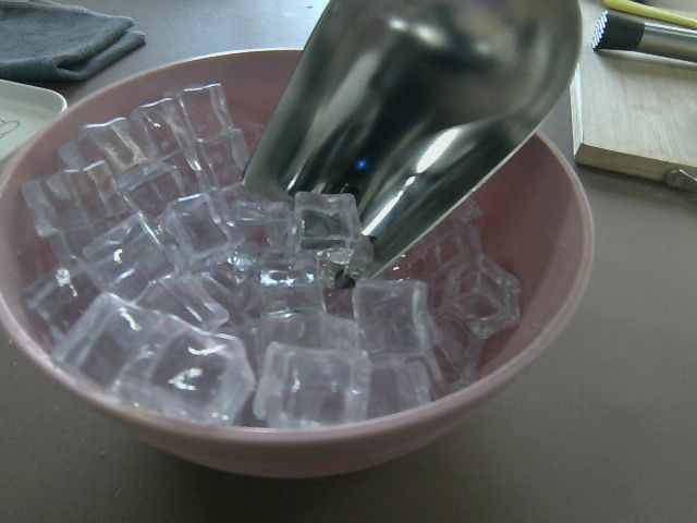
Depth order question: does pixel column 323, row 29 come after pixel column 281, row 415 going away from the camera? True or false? True
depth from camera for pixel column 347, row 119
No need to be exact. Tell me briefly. Looks like 201 mm.
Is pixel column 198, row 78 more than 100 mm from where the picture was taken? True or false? True
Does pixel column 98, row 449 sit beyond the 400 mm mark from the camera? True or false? False
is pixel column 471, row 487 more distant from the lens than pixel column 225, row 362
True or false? True
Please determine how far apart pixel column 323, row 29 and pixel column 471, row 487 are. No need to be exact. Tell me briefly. About 190 mm.
